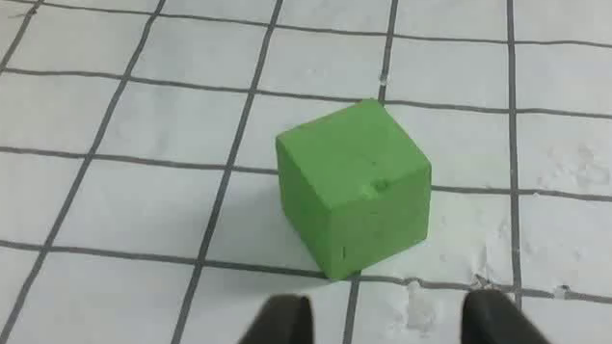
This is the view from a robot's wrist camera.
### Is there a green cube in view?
Yep

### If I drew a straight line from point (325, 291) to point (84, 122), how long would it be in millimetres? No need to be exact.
114mm

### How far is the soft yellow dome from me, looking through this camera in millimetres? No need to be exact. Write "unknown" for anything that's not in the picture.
unknown

